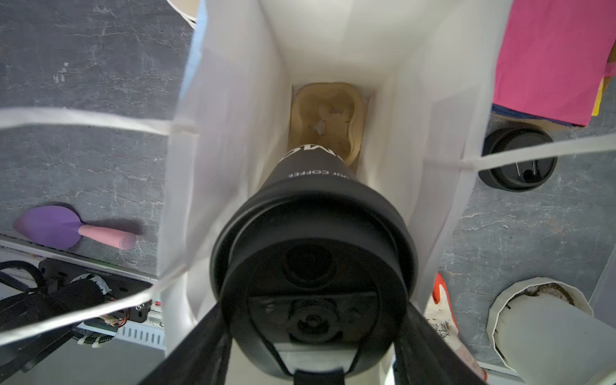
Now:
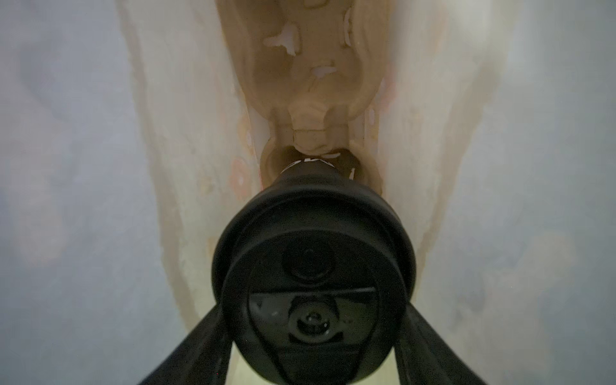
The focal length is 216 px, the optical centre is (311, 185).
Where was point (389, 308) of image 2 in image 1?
on the gripper
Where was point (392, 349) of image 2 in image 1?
on the gripper
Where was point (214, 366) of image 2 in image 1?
on the gripper
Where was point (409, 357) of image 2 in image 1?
on the gripper
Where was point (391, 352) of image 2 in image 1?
on the gripper
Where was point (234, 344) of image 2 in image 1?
on the gripper
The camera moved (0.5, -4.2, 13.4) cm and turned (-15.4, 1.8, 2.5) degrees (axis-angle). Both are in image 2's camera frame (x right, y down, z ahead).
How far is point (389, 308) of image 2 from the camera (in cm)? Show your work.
In image 1: it moves with the camera, so can't triangulate
Depth by eye ~ 7.4 cm
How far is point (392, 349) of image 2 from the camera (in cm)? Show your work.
In image 1: it moves with the camera, so can't triangulate
Depth by eye ~ 7.0 cm
